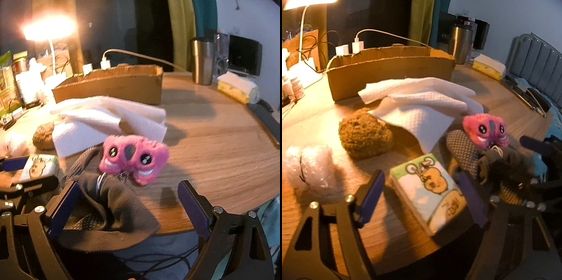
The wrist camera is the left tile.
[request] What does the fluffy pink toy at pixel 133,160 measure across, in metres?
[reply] Just about 0.044 metres.
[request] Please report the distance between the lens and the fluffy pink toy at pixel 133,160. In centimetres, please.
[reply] 13.7 centimetres.
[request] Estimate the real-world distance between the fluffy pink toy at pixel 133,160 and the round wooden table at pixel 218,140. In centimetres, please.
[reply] Best guess: 14.1 centimetres.
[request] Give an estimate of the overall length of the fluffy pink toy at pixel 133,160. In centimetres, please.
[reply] 7.1 centimetres or so.
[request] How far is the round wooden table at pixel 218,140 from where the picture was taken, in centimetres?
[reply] The depth is 17.5 centimetres.
